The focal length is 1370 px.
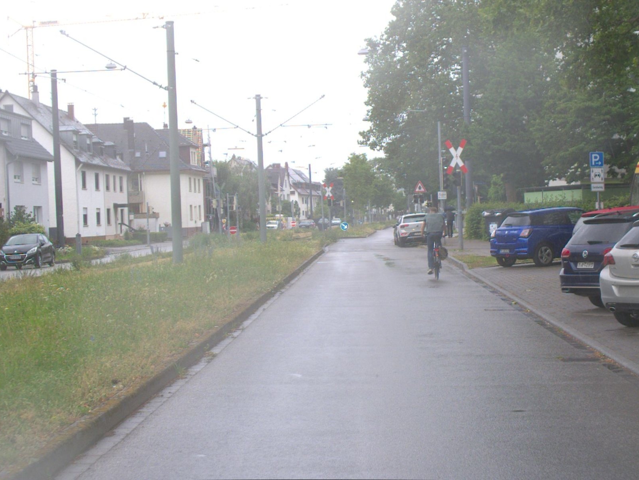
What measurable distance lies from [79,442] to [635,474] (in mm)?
3515

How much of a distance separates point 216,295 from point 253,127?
138 ft

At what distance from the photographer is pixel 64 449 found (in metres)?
8.38

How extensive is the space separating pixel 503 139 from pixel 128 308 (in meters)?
47.3

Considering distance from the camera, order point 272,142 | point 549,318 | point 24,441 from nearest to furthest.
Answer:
1. point 24,441
2. point 549,318
3. point 272,142

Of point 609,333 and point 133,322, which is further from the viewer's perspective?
point 609,333

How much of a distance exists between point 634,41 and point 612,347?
73.7ft

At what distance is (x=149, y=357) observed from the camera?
13.3 m

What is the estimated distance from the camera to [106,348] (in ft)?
44.3

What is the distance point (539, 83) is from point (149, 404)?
54.8 meters

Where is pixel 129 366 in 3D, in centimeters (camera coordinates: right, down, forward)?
(-174, 115, 1257)

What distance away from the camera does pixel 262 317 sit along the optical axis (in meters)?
21.3

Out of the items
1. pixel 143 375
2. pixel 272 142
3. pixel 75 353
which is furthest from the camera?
pixel 272 142

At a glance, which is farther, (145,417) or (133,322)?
(133,322)

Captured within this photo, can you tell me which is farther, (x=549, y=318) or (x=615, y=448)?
(x=549, y=318)

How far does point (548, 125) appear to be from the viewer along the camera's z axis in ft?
193

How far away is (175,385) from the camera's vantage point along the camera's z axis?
1271 cm

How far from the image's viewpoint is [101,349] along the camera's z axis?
13.5 meters

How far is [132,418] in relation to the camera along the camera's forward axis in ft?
34.7

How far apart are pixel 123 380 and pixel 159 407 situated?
0.63 meters

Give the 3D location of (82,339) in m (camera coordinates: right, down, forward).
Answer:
(-2.46, 1.03, 14.23)

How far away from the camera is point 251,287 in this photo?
25049 millimetres

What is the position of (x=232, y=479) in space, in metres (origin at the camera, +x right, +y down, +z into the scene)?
(-0.52, 1.43, 8.23)
